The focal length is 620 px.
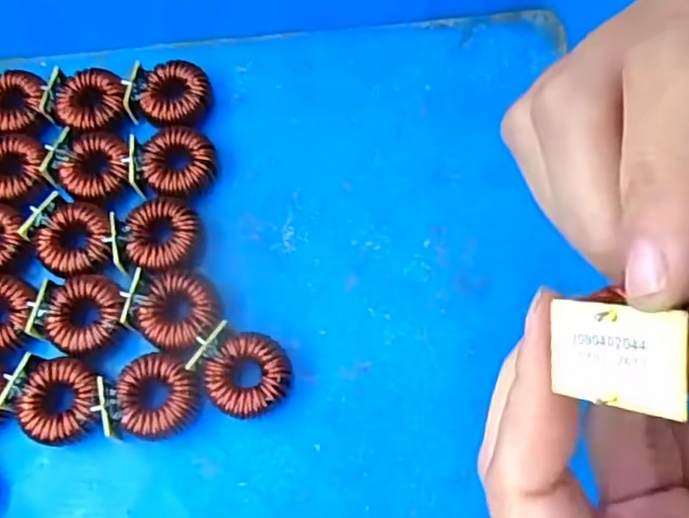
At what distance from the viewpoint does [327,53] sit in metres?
0.33

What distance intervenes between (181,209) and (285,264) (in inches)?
2.18

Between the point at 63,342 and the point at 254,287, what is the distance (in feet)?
0.28

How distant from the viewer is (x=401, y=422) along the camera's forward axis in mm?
261

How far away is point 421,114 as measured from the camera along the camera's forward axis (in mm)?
313

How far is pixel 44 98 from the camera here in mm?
315

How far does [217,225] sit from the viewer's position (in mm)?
297

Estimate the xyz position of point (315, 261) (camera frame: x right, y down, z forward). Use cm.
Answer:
(-1.4, 0.1, 29.0)

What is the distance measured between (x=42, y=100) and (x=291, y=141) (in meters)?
0.13

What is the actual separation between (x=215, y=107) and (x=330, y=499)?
20.1 centimetres

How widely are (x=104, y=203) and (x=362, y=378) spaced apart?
150 mm

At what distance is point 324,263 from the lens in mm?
290

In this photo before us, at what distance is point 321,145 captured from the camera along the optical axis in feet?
1.04

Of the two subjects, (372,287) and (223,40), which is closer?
(372,287)

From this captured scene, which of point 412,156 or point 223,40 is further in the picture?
point 223,40

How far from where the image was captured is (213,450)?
0.856 ft

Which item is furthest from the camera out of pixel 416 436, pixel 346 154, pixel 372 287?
pixel 346 154

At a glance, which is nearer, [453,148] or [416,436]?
[416,436]

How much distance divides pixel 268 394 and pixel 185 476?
0.171 feet

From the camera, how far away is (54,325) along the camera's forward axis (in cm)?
27.1

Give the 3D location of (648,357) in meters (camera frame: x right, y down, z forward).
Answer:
(0.054, 0.017, 0.108)

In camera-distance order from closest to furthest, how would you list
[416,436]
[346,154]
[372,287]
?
[416,436] < [372,287] < [346,154]

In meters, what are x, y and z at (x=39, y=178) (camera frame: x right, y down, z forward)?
(-0.150, -0.039, 0.303)
